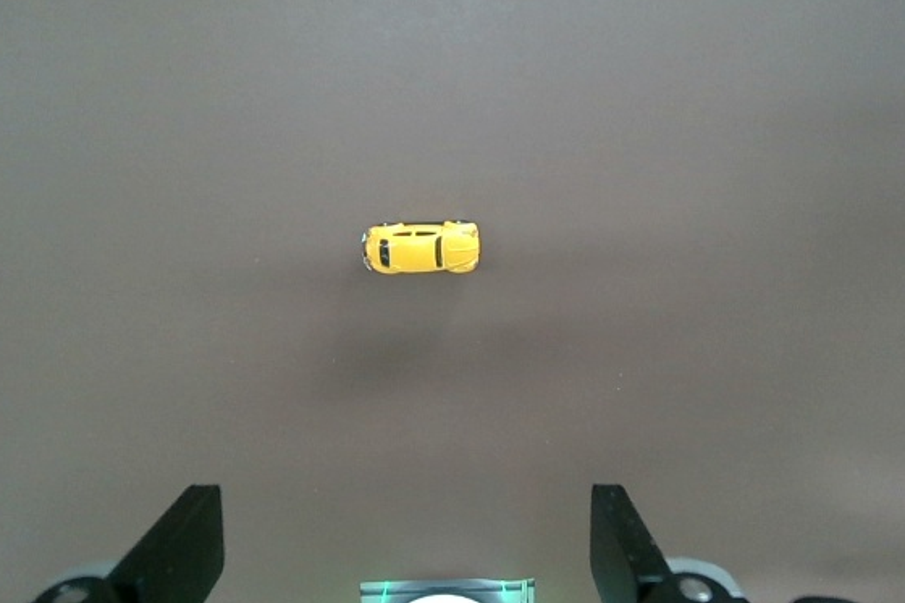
The width of the yellow beetle car is 0.047 m.
In this image, the depth of the yellow beetle car is roughly 0.572 m.
The object referred to as the yellow beetle car is roughly 0.108 m long.
